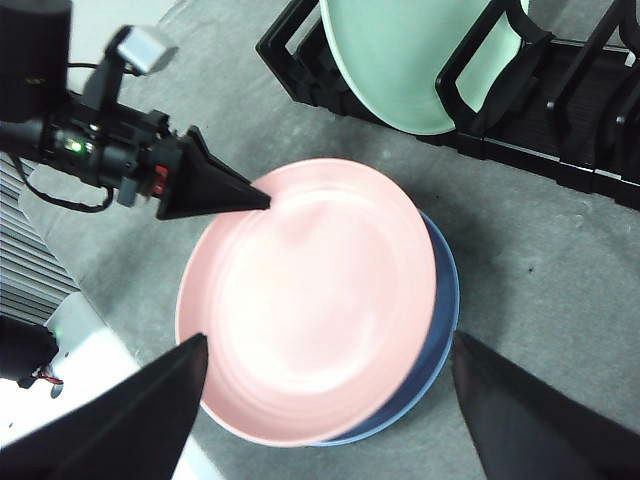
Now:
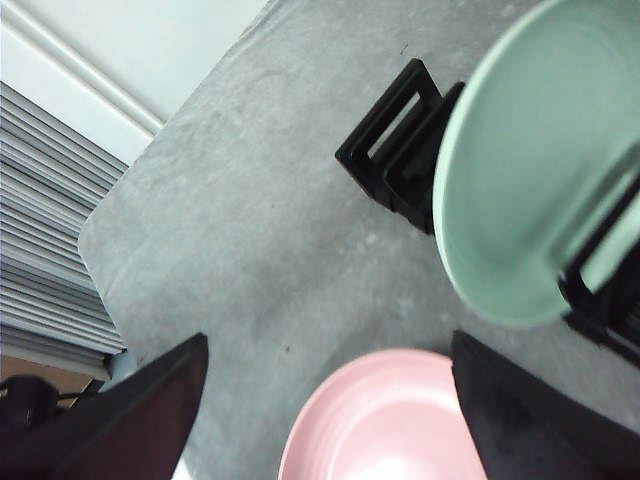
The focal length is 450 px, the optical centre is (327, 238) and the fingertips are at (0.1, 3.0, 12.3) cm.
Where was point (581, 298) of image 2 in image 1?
[460, 111]
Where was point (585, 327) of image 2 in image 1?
[469, 144]
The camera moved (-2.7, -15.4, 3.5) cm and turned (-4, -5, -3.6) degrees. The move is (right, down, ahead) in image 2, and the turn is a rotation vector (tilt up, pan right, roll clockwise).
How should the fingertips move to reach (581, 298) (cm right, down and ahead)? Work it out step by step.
Same point in image 1: (460, 111)
Lens distortion: small
Without the rotation = (460, 111) rotated by (4, 5, 3.6) degrees = (517, 82)
Parallax in y = 82 - 298 = -216 px
Pixels from centre = 82 - 238 = -156 px
Depth = (focal length * move down - pixels from centre * move ahead) / parallax = (450 * (-15.4) - (-156) * 3.5) / (-216) = (-6930 - (-546)) / (-216) = -6384 / (-216) = 29.6 cm
Right of the camera ~ 16.6 cm
Down from the camera ~ 3.9 cm
From the fingertips = (right, down, depth) - fingertips = (16.6, 3.9, 29.6) - (0.1, 3.0, 12.3) = (16.5, 0.9, 17.3) cm
Is that point where the fingertips would close? no
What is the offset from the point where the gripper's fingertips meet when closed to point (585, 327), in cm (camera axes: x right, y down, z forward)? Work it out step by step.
Same point in image 1: (469, 144)
Lens distortion: small
Without the rotation = (469, 144) rotated by (4, 5, 3.6) degrees = (523, 118)
Parallax in y = 118 - 327 = -209 px
Pixels from centre = 118 - 238 = -120 px
Depth = (focal length * move down - pixels from centre * move ahead) / parallax = (450 * (-15.4) - (-120) * 3.5) / (-209) = (-6930 - (-420)) / (-209) = -6510 / (-209) = 31.1 cm
Right of the camera = (x - centre x) * depth / focal length = (585 - 327) * 31.1 / 450 = 17.8 cm
Down from the camera = (y - centre y) * depth / focal length = (327 - 238) * 31.1 / 450 = 6.2 cm
From the fingertips = (right, down, depth) - fingertips = (17.8, 6.2, 31.1) - (0.1, 3.0, 12.3) = (17.7, 3.2, 18.8) cm
Is that point where the fingertips would close? no
